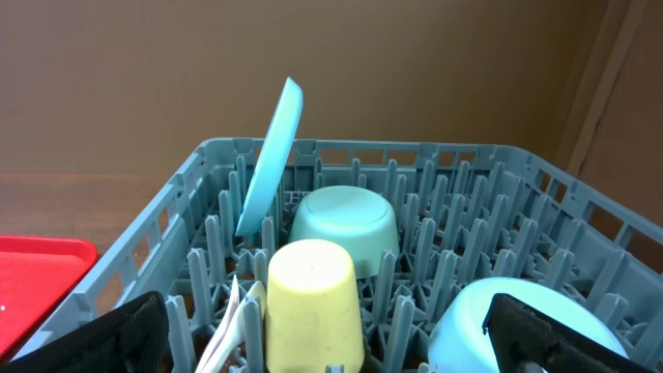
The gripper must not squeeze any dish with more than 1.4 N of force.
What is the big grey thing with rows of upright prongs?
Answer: It is a dish rack.
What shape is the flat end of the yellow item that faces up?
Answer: It is round.
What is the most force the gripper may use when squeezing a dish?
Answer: The gripper may use at most 1.4 N.
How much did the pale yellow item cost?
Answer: I can't tell its price from the photo.
How far does the hand have to reach forward to get level with the cup at (x=314, y=300)?
Answer: 9 cm
